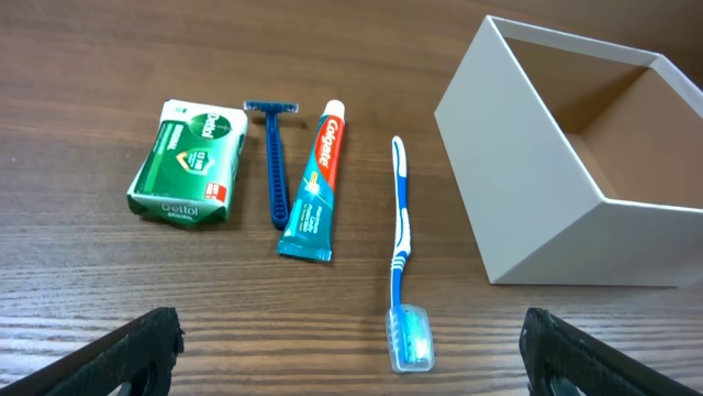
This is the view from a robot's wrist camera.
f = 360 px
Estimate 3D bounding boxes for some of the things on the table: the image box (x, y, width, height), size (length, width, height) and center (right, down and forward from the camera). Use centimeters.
1. blue razor: [386, 136, 49, 237]; [17.4, 2.5, 1.6]; [3.4, 2.8, 24.9] cm
2. green soap package: [127, 100, 121, 126]; [8.5, 5.5, 3.0]; [-10.3, -2.2, 23.7] cm
3. toothpaste tube: [277, 100, 68, 161]; [13.3, 3.3, 2.1]; [-2.4, -1.8, 26.4] cm

